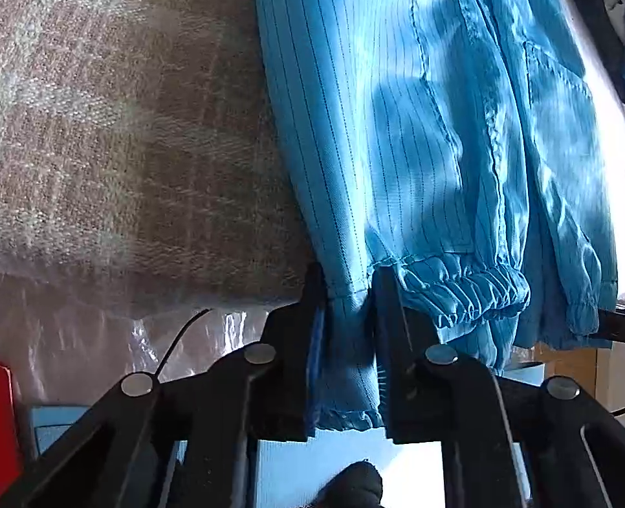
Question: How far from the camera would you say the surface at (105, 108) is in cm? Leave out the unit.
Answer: 10.7

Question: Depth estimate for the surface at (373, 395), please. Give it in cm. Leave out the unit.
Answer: 11.2

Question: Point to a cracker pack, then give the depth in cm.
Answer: not in this picture

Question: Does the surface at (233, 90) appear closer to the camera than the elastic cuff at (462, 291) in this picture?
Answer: yes

